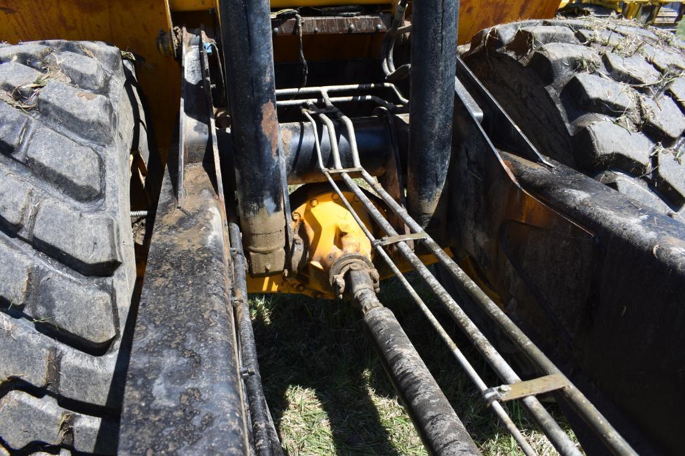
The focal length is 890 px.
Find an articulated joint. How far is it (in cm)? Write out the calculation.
Location: (352, 267)
Opposite edges: (329, 276), (375, 269)
Apparent span = √((375 − 329)² + (276 − 269)²) = 47 px
Real span ≈ 14.4 cm
Distance = focal length × real span ÷ apparent span = 890 × 14.4 ÷ 47 = 272.7 cm
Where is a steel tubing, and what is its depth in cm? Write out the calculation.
Location: (513, 330)
Opposite edges: (353, 152), (628, 454)
Apparent span = √((628 − 353)² + (454 − 152)²) = 408 px
Real span ≈ 92.4 cm
Distance = focal length × real span ÷ apparent span = 890 × 92.4 ÷ 408 = 201.6 cm
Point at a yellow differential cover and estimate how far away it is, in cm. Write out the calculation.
Location: (321, 243)
Opposite edges: (283, 292), (355, 196)
Apparent span = √((355 − 283)² + (292 − 196)²) = 120 px
Real span ≈ 38.7 cm
Distance = focal length × real span ÷ apparent span = 890 × 38.7 ÷ 120 = 287.0 cm
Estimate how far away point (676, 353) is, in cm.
211.2
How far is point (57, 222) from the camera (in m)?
2.191
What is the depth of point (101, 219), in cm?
224.4
